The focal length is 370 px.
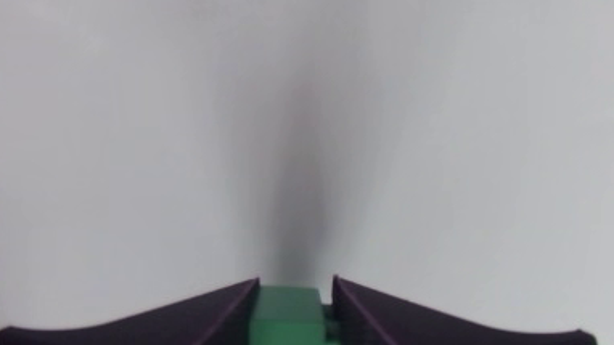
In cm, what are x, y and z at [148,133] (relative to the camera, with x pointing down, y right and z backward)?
(-1.4, -5.6, -12.2)

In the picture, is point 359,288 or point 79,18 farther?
point 79,18

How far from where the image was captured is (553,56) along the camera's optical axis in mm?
127

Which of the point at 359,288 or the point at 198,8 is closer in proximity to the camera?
the point at 359,288

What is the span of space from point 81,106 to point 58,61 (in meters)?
0.03

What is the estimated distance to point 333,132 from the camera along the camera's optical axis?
123 mm

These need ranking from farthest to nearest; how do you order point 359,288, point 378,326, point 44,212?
point 44,212, point 359,288, point 378,326

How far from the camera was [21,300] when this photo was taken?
0.390 ft

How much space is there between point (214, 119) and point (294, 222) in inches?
1.76

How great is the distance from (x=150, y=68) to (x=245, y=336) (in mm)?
98

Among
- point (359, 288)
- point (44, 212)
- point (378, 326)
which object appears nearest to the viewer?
point (378, 326)

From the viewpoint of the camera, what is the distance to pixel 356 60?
4.88 inches

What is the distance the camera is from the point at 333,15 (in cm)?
12.4

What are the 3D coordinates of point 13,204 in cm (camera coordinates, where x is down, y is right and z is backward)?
(1.2, -12.5, -11.9)

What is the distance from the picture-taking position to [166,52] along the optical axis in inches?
4.81

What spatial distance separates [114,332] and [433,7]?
14.2 cm

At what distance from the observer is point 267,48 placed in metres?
0.12

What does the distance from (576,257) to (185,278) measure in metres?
0.16

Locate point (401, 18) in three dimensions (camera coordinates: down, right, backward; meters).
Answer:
(-0.058, 0.035, -0.125)

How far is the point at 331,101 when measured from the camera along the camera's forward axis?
0.405ft

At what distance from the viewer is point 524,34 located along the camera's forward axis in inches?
4.98
